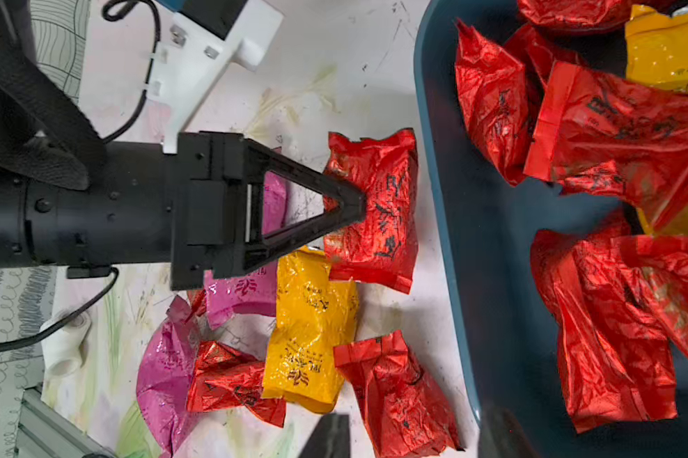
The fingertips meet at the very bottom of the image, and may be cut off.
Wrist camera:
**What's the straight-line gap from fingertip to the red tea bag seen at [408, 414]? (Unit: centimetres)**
That's about 20 cm.

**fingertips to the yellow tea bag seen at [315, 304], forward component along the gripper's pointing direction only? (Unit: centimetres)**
18 cm along the approach axis.

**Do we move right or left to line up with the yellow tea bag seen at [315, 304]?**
The yellow tea bag seen at [315, 304]? left.

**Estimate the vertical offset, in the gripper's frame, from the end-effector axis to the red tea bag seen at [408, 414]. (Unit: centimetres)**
The up/down move of the end effector in its own frame that lines it up with the red tea bag seen at [408, 414] is 16 cm down.

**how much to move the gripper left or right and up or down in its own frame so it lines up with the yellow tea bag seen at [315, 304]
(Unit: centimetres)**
It's 7 cm to the left and 13 cm down in the gripper's frame.

